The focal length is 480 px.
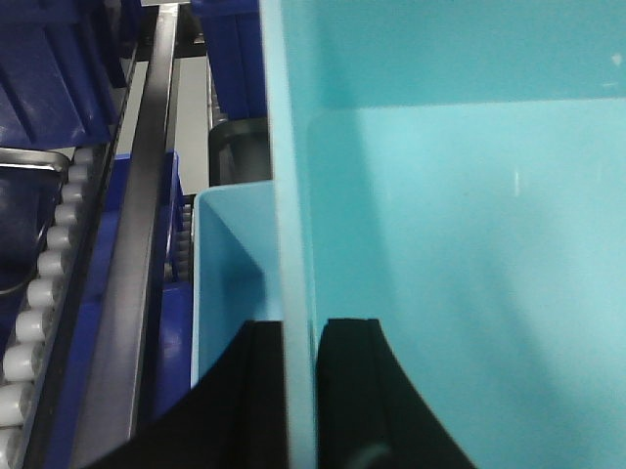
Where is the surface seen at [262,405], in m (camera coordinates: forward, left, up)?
(0.083, 0.007, -0.033)

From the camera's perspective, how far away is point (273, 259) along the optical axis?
45.9cm

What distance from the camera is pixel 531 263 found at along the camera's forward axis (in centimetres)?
20.0

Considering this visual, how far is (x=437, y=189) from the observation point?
0.674 ft

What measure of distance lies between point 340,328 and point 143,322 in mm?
332

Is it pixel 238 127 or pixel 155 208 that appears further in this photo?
pixel 238 127

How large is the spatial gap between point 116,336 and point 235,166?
0.301 metres

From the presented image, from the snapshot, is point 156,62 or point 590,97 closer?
point 590,97

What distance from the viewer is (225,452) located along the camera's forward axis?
64mm

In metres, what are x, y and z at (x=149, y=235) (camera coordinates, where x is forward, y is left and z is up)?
(0.464, 0.145, -0.024)

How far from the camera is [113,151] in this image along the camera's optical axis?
2.104ft

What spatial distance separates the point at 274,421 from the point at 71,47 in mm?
535

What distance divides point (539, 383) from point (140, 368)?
287 millimetres

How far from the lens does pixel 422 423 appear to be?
0.073 m

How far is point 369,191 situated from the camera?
209mm

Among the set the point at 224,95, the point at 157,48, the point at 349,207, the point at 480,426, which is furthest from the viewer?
the point at 157,48

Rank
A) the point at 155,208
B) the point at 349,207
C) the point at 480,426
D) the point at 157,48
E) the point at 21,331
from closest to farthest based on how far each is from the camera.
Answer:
the point at 480,426, the point at 349,207, the point at 21,331, the point at 155,208, the point at 157,48

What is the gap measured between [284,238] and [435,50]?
0.521 ft

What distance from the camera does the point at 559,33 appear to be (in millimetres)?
213

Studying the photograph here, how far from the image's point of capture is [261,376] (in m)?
0.089

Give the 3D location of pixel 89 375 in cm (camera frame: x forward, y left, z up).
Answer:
(35.1, 15.2, -11.9)

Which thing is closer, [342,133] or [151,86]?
[342,133]

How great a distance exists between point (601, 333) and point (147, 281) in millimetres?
345
